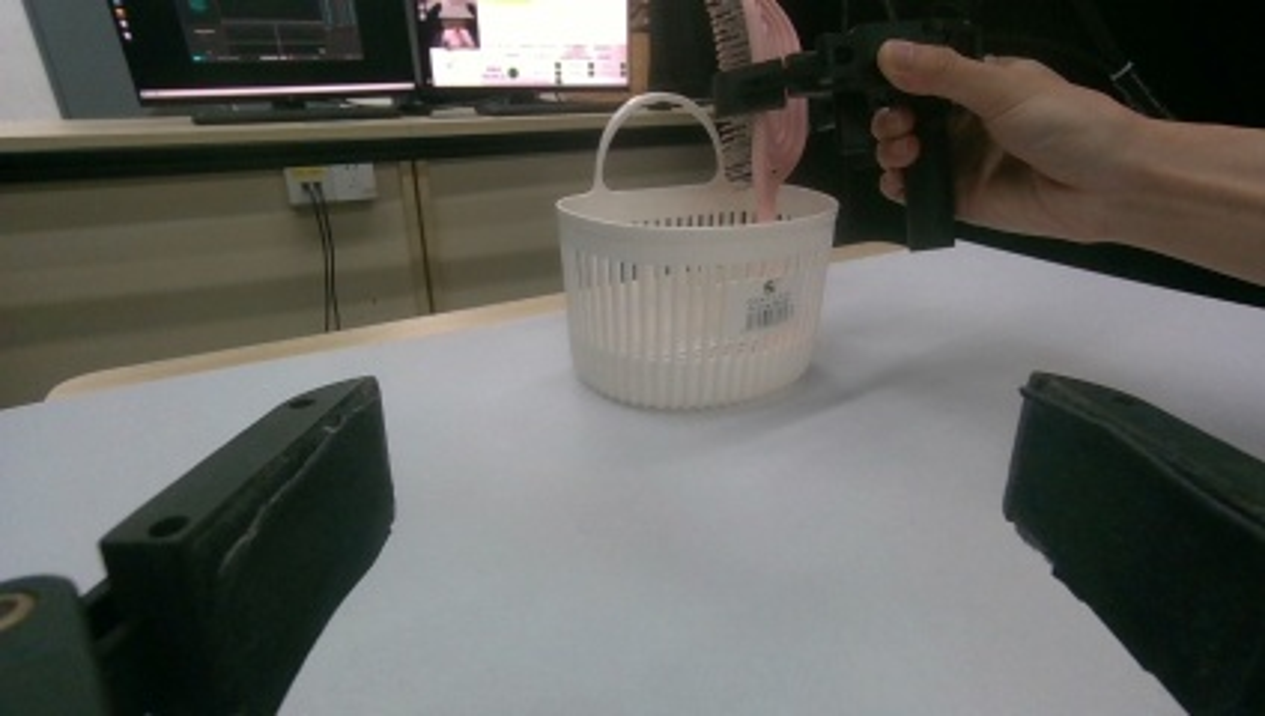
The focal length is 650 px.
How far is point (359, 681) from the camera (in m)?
0.19
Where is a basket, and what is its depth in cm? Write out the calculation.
Location: (690, 281)
Opposite edges: (562, 234), (821, 277)
Span in the image = √((821 − 562)² + (277 − 234)²) = 263 px
Physical span ≈ 13.9 cm
Distance = focal length × physical span / span in the image = 650 × 13.9 / 263 = 34.4 cm
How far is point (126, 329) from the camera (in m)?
1.25
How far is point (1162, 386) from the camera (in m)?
0.38
